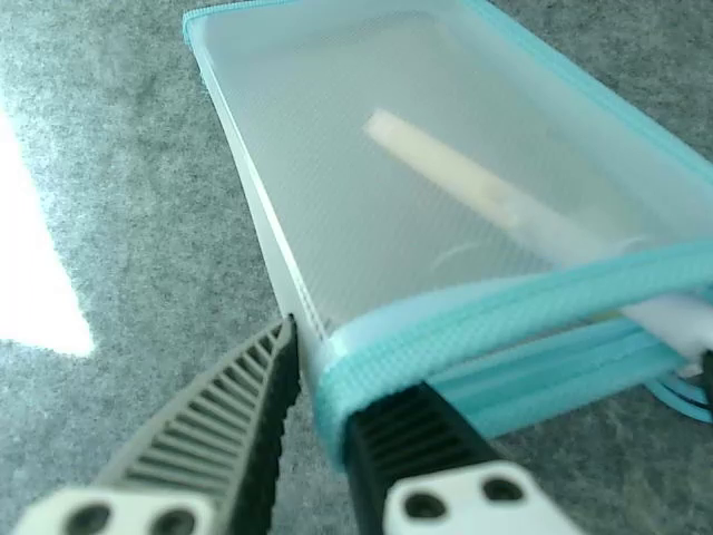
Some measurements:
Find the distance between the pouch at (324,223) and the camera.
171 millimeters.
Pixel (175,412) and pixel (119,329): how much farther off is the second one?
118 millimeters.
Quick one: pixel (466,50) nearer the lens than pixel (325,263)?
No.
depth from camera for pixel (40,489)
200 millimeters.
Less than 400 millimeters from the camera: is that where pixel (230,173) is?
Yes.
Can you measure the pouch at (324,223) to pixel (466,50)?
117 millimeters.
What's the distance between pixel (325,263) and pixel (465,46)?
135 millimeters.
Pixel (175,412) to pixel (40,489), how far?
153 millimeters.
